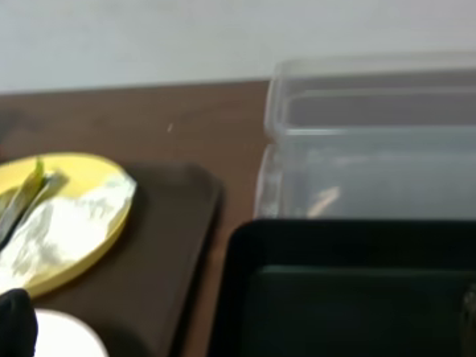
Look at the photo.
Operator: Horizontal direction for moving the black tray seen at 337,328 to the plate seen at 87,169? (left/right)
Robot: left
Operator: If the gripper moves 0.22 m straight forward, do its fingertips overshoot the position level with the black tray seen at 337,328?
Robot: yes
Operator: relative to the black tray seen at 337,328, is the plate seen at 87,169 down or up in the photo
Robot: up
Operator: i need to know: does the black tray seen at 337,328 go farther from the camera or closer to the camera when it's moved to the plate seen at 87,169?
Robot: farther
